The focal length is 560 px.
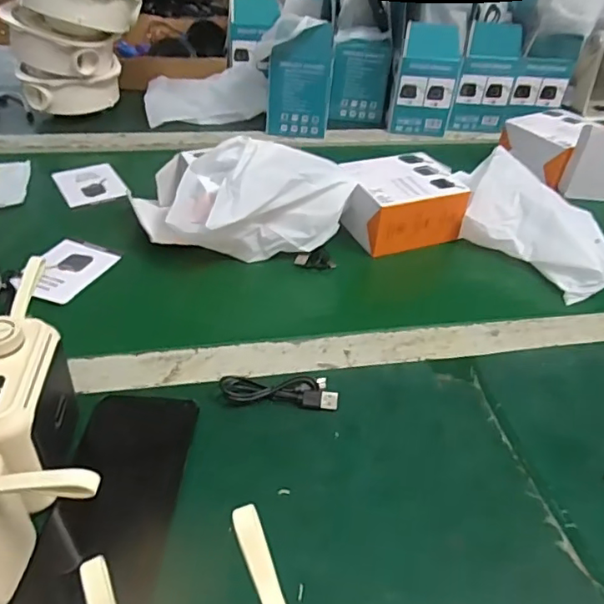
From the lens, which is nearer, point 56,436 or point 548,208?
point 56,436

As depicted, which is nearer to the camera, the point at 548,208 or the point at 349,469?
the point at 349,469

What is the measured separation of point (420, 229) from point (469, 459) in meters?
0.284

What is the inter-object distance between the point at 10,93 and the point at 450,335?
2.530 ft

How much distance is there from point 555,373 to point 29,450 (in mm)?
399

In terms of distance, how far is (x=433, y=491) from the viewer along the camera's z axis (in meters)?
0.371

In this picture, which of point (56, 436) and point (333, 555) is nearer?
point (333, 555)

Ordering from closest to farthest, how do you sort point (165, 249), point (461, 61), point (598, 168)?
point (165, 249) → point (598, 168) → point (461, 61)

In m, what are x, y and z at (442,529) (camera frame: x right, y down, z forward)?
(0.087, 0.141, 0.348)

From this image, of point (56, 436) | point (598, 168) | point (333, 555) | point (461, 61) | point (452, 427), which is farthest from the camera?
point (461, 61)

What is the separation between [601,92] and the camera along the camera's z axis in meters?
0.919

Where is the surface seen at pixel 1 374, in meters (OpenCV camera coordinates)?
(-0.168, 0.041, 0.314)

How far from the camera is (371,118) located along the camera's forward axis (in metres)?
0.871

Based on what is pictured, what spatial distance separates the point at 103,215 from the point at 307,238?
0.820ft

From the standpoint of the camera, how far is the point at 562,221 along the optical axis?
22.94 inches

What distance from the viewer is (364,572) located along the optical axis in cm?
32.6

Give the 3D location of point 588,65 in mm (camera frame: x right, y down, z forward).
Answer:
(472, -390, 924)

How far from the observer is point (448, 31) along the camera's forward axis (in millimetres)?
771

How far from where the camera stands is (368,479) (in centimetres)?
37.8

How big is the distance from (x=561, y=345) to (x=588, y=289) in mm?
92

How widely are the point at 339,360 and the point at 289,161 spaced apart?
203 mm

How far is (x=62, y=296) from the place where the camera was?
513 mm

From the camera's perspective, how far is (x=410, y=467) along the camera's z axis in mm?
386
